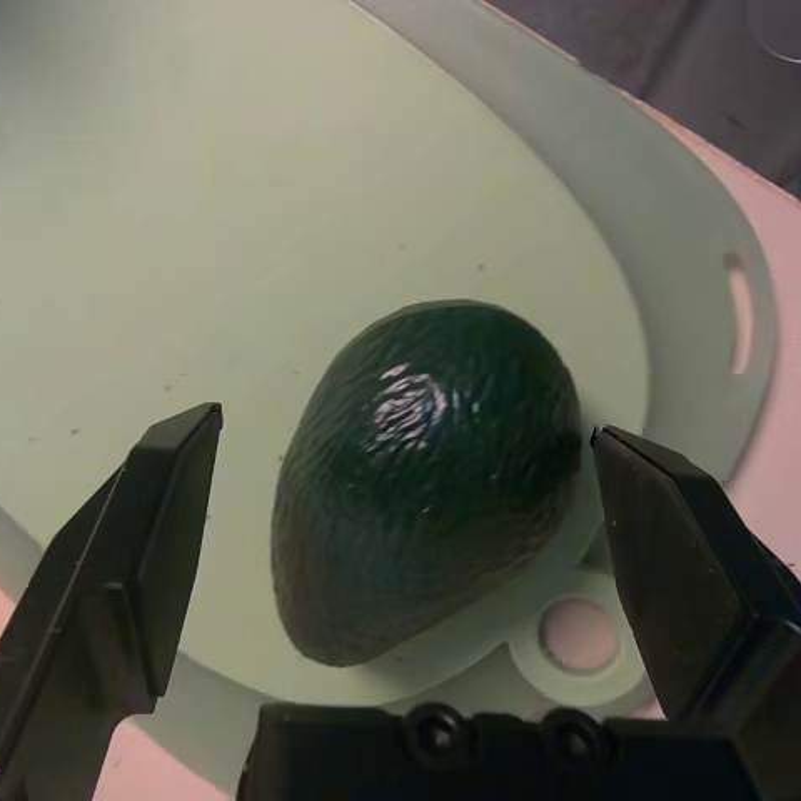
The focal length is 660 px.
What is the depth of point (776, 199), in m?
0.156
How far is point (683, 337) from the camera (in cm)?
16.0
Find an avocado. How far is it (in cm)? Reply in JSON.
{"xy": [424, 476], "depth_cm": 11.7}
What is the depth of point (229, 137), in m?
0.194
